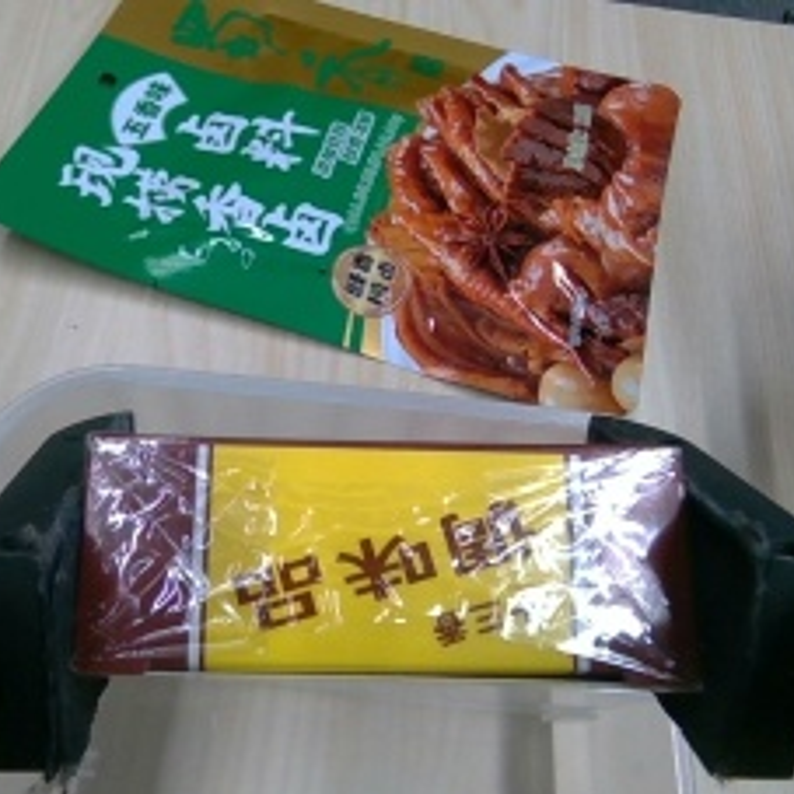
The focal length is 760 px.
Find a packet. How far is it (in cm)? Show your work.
Pixel: (372, 183)
Opposite edges: (43, 112), (652, 258)
Apparent span = √((652 − 43)² + (258 − 112)²) = 626 px
Physical span ≈ 22.6 cm
Depth = focal length × physical span ÷ apparent span = 760 × 22.6 ÷ 626 = 27.4 cm
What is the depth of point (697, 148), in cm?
30.2
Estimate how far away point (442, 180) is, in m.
0.273
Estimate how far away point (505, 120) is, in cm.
28.8
